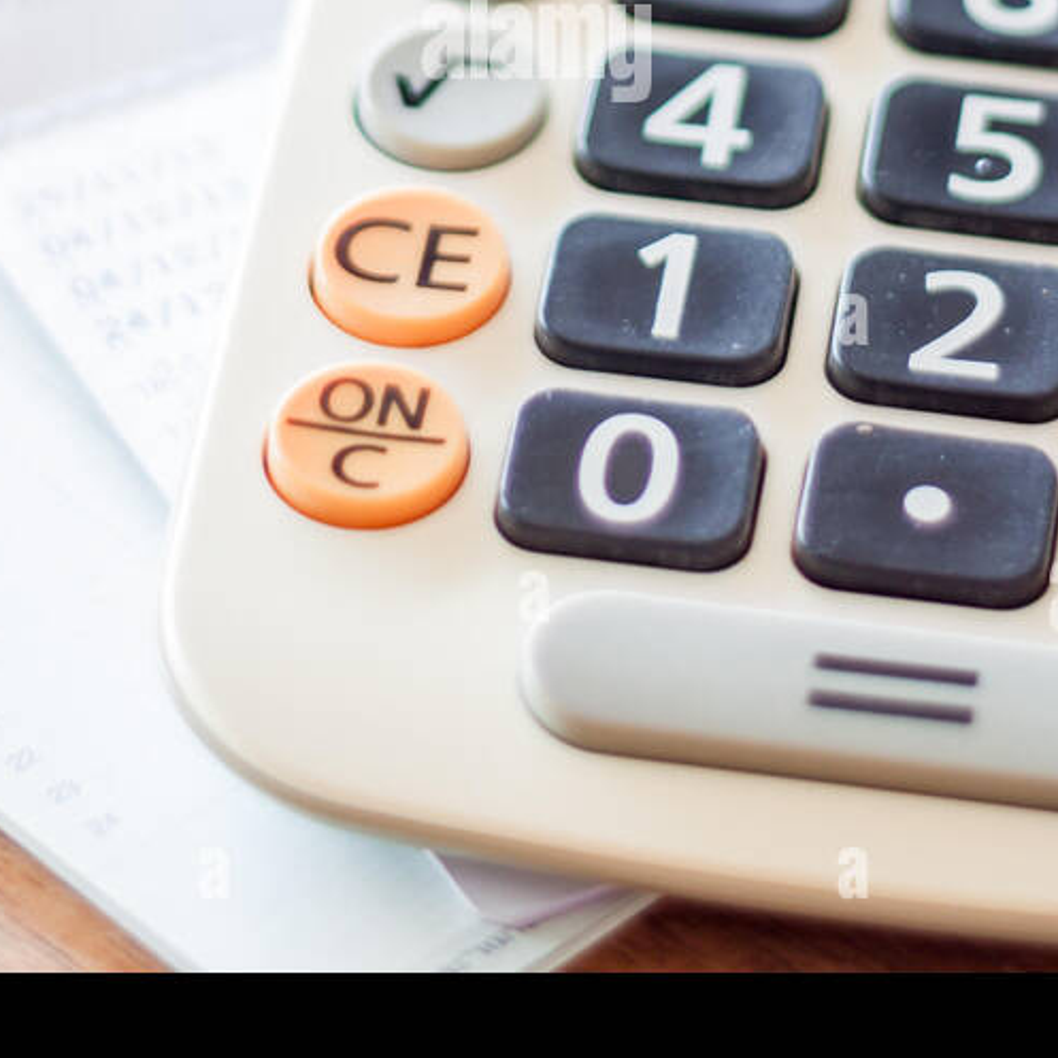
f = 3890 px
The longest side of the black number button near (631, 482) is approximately 2 centimetres.
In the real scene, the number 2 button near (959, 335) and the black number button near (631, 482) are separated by 3 centimetres, point to point.
